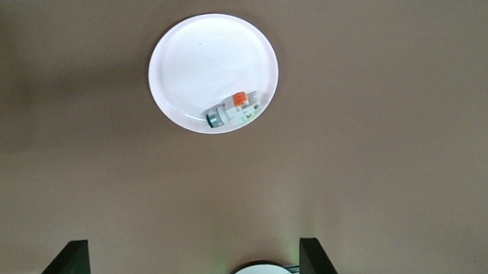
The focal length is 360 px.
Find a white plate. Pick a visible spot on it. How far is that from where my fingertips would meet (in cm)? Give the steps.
Where the fingertips would meet: pixel (194, 245), depth ≈ 16.4 cm
White plate: pixel (214, 56), depth ≈ 51.0 cm
Forward = object depth − fingertip depth = 51.0 − 16.4 = 34.6 cm
Right of the fingertips ≈ 0.6 cm
Down from the fingertips ≈ -14.4 cm
Total distance = √(forward² + right² + down²) = √(34.6² + 0.6² + (-14.4)²) = 37.5 cm
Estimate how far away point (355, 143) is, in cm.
60.0
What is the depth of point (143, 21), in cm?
48.5
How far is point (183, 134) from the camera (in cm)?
57.4
